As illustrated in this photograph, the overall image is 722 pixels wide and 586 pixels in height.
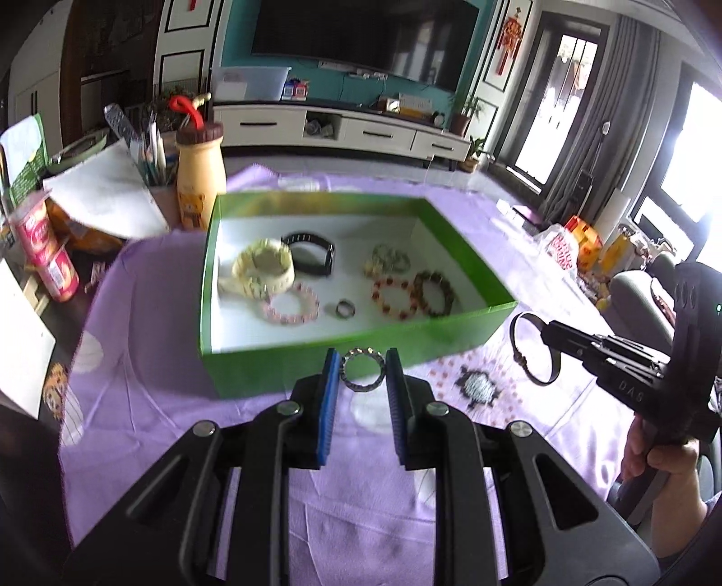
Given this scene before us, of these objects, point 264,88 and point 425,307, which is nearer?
point 425,307

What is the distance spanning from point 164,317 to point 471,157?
109.77 inches

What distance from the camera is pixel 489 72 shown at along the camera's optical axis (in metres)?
1.798

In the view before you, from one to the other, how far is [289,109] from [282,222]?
1556mm

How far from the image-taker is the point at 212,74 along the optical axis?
108.7 centimetres

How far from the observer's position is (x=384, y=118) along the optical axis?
1.691 meters

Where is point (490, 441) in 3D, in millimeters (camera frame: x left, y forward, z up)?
(-38, 65, -45)

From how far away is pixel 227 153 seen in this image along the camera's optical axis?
1538mm

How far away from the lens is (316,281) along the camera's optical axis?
307mm

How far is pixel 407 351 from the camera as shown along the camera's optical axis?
0.728 ft

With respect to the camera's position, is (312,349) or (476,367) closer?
(312,349)

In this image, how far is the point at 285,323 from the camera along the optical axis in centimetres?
25.6

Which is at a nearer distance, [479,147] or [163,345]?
[163,345]

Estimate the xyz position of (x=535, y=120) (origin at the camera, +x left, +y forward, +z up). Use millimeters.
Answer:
(-1880, 2150, 1789)

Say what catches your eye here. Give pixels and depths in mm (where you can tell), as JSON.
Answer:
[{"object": "pen cup", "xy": [153, 162], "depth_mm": 281}, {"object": "cream watch", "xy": [264, 271], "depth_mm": 293}, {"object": "black watch", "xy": [312, 254], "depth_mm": 338}, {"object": "yellow bottle", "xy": [199, 180], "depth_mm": 281}, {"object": "small silver ring", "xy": [363, 370]}, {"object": "dark beaded charm", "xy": [448, 302], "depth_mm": 324}]

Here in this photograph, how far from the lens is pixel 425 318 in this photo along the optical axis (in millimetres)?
300

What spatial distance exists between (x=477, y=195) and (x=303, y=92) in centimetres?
148.3

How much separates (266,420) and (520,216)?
8.027ft
